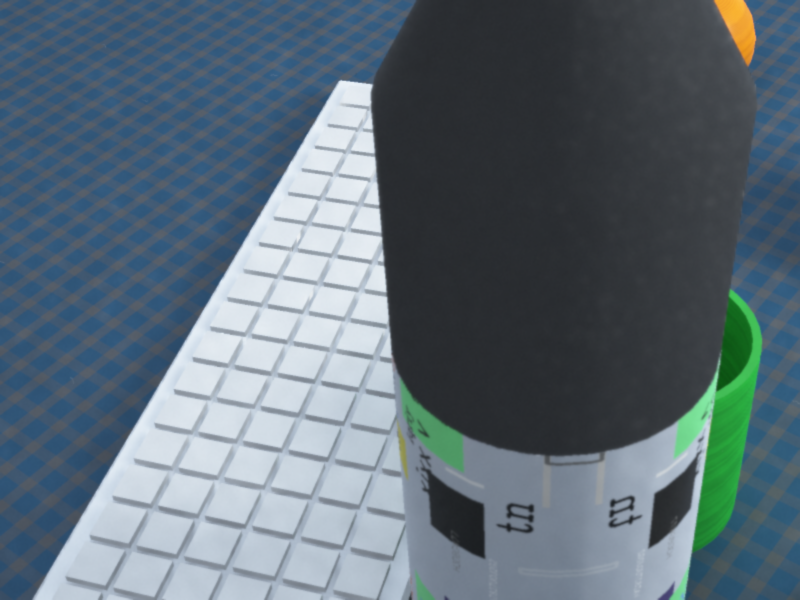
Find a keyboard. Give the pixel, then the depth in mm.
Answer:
(269, 414), 534 mm

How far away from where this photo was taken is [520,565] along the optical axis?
0.36 m

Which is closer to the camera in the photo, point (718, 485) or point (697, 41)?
point (697, 41)

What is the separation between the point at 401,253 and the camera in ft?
1.03

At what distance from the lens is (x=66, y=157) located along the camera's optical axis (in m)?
0.70

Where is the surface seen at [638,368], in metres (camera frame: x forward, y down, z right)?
(0.313, 0.016, 0.055)

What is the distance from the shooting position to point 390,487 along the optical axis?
50.3 cm

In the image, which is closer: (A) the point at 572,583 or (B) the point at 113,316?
(A) the point at 572,583

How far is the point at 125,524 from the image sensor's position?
1.631ft

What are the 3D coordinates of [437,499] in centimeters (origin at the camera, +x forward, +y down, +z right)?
(36.4, 5.4, 1.0)

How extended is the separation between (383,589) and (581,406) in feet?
0.59

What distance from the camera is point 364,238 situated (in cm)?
61.1

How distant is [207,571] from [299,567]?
3.3 cm

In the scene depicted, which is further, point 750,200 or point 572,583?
point 750,200

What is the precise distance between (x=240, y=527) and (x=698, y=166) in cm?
27.1

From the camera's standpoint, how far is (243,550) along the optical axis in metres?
0.48

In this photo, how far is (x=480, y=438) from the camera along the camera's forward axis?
334 mm

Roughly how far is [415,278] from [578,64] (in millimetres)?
69
